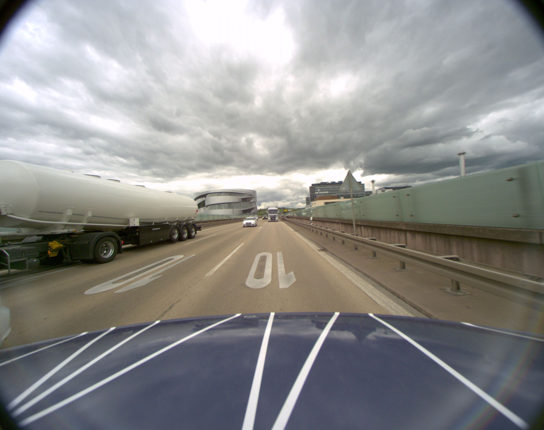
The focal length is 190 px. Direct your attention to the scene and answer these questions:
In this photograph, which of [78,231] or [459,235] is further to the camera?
[78,231]

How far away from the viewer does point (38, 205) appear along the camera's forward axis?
5.40m

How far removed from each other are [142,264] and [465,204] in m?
9.64

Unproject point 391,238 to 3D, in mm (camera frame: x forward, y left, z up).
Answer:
(6400, -3977, -720)

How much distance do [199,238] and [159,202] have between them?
5.50 metres

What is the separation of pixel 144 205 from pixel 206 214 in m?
22.8

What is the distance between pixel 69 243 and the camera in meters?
6.67

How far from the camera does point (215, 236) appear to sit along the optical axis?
53.8 feet

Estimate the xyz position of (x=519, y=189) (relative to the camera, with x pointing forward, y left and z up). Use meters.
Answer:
(3.00, -3.86, 0.43)

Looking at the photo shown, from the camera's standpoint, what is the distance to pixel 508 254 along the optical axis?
3.19m

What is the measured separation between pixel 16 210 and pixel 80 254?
1958mm

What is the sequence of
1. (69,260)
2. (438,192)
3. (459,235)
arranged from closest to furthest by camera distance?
1. (459,235)
2. (438,192)
3. (69,260)

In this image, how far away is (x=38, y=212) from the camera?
5429 mm

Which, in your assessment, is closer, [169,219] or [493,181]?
[493,181]

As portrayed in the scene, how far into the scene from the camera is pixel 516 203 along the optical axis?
121 inches

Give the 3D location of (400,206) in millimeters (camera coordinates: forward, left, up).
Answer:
(5839, -3892, 340)

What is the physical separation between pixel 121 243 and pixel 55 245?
5.89ft

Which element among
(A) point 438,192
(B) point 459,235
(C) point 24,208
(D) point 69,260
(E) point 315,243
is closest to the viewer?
(B) point 459,235

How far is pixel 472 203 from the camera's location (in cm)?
373

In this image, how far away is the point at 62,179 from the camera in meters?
6.19

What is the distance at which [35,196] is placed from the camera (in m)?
5.37

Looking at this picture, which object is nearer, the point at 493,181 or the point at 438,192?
the point at 493,181

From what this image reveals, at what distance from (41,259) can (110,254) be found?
7.07ft
